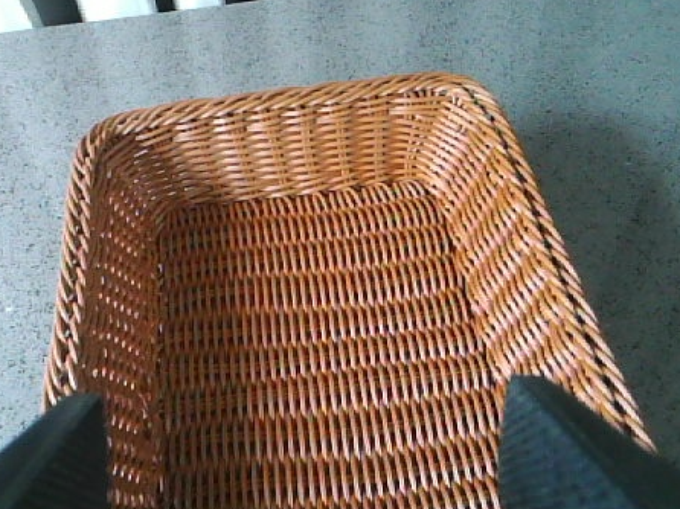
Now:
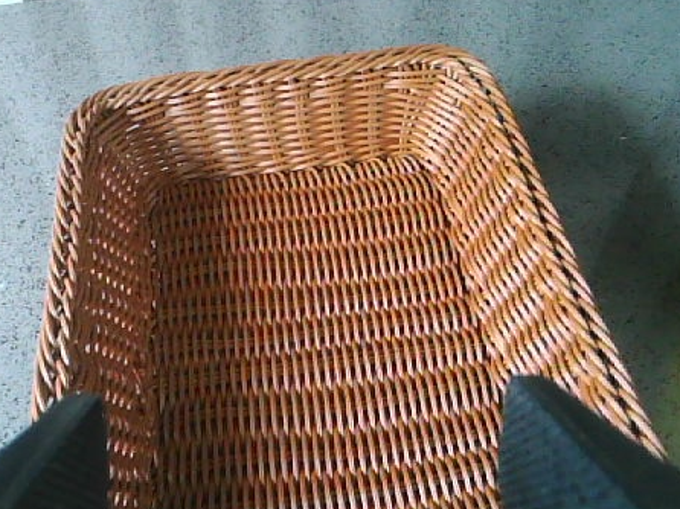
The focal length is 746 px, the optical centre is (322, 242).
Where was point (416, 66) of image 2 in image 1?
[421, 92]
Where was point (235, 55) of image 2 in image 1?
[242, 81]
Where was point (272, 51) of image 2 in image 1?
[278, 76]
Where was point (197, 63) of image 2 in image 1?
[204, 88]
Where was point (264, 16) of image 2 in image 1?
[271, 42]
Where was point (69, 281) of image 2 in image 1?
[77, 305]
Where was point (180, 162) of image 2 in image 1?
[187, 187]
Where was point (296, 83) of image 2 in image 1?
[302, 109]
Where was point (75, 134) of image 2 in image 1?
[84, 160]
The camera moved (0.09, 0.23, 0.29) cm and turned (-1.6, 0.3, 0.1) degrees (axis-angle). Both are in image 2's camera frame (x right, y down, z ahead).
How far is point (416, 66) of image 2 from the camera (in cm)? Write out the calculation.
Same point in image 1: (421, 92)
Lens distortion: small
Corrected for the turn = (421, 92) rotated by (1.6, -0.3, -0.1) degrees = (417, 70)
Parallax in y = 70 - 66 = 4 px, too small to triangulate
Depth ≈ 44.3 cm
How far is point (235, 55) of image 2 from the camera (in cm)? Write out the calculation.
Same point in image 1: (242, 81)
Lens distortion: small
Corrected for the turn = (242, 81) rotated by (1.6, -0.3, -0.1) degrees = (237, 59)
Parallax in y = 59 - 55 = 4 px, too small to triangulate
Depth ≈ 55.7 cm
